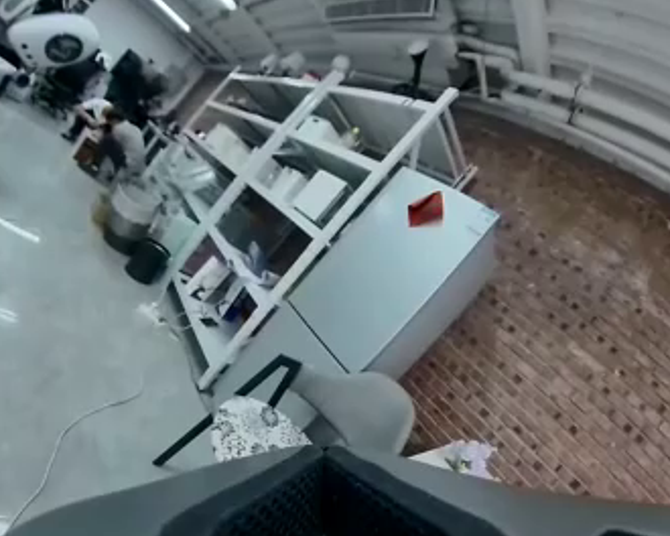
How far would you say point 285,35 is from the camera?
366.4cm

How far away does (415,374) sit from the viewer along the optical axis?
162.2 cm

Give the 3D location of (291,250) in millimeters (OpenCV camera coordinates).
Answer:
(-343, -139, 2404)

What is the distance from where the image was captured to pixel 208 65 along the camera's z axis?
543.0cm

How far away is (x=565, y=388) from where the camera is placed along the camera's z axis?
4.047 ft

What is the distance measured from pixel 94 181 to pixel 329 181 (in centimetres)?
278.3

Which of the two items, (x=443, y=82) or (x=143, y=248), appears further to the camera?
(x=443, y=82)

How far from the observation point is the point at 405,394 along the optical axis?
103.2cm

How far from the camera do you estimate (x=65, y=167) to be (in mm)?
2438

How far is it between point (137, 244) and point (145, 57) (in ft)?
17.22

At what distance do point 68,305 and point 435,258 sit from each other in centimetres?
172.1

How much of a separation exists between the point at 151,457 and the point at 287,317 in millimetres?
834

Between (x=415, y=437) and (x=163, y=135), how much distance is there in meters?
4.83

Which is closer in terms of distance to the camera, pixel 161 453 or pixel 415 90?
pixel 161 453

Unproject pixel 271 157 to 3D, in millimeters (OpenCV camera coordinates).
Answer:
(-447, -792, 2109)

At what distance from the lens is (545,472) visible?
111.1 centimetres

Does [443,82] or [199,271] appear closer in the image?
[199,271]

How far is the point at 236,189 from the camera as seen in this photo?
81.14 inches

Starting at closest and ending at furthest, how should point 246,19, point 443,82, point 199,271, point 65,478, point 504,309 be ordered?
1. point 65,478
2. point 504,309
3. point 199,271
4. point 443,82
5. point 246,19

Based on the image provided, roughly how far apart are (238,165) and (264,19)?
293.7 cm

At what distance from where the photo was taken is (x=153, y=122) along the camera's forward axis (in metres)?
4.81

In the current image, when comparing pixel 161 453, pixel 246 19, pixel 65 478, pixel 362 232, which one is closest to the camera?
pixel 65 478

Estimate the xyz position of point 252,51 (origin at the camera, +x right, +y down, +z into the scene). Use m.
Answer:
(-1.342, -3.702, 4.596)
